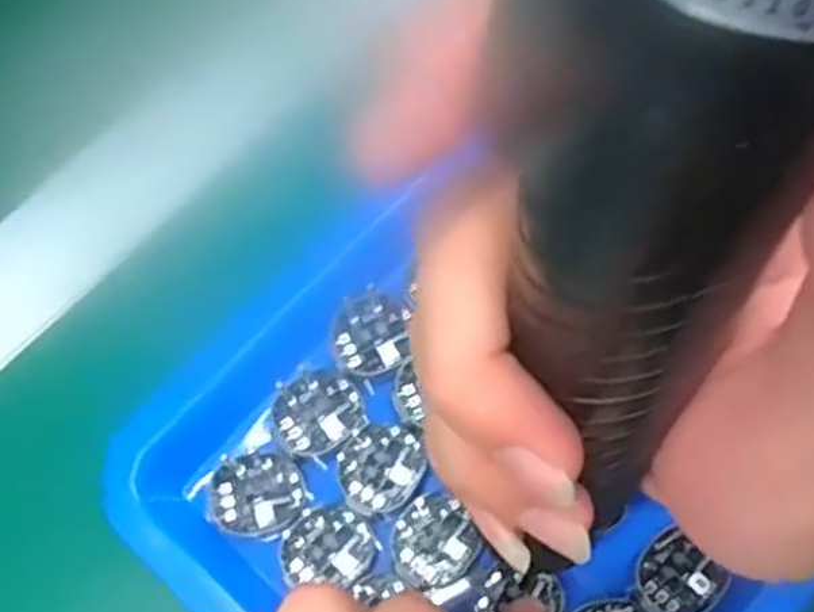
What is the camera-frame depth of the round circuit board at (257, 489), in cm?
28.4
